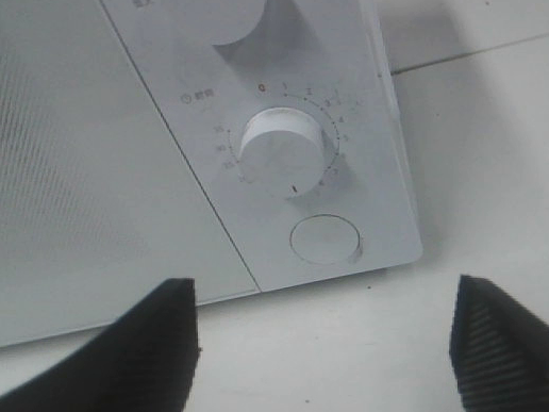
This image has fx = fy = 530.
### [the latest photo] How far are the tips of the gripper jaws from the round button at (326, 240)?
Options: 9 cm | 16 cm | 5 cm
16 cm

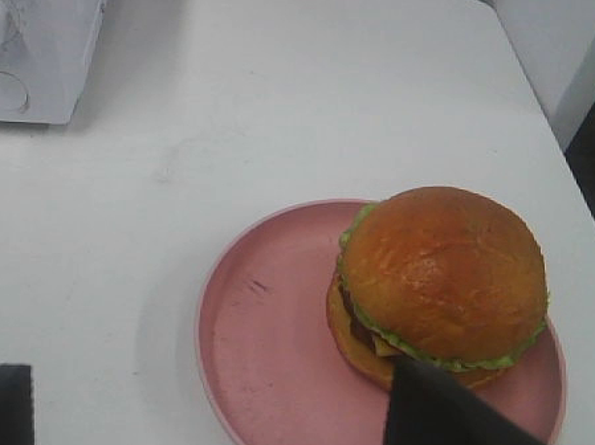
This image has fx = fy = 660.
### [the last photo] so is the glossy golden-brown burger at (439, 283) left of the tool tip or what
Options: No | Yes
No

